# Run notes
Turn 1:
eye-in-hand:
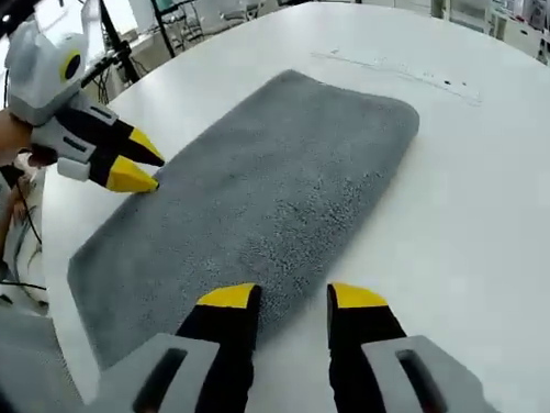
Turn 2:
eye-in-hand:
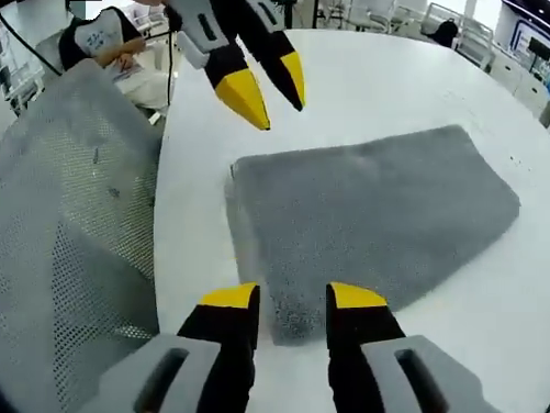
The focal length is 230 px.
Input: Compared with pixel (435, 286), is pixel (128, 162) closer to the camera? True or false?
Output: False.
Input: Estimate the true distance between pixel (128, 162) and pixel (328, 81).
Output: 0.359 m.
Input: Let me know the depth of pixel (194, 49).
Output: 0.131 m.
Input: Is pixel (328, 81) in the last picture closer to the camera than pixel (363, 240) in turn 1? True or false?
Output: False.
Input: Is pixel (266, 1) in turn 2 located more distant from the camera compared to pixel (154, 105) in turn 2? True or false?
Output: False.
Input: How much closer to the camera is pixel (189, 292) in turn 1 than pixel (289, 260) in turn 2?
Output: 0.059 m.
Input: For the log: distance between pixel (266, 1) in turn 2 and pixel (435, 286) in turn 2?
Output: 0.307 m.
